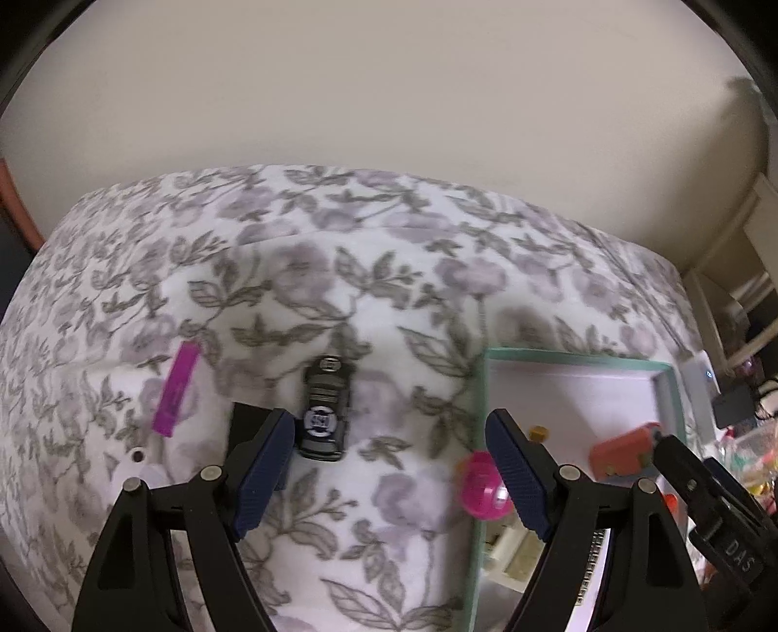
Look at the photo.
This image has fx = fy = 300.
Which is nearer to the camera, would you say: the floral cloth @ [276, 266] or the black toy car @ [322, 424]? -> The black toy car
